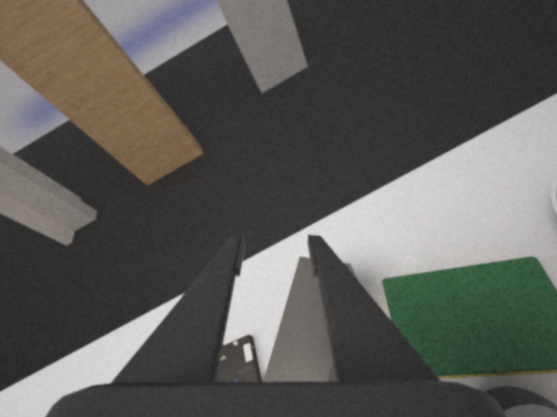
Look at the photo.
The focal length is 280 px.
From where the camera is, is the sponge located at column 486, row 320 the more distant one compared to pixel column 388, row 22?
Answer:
no
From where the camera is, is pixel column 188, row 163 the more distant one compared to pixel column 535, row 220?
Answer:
yes
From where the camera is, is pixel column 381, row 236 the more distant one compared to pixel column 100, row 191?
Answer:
no
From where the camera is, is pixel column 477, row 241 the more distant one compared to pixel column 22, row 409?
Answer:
no
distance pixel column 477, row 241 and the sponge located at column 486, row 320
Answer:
Around 0.081 m.
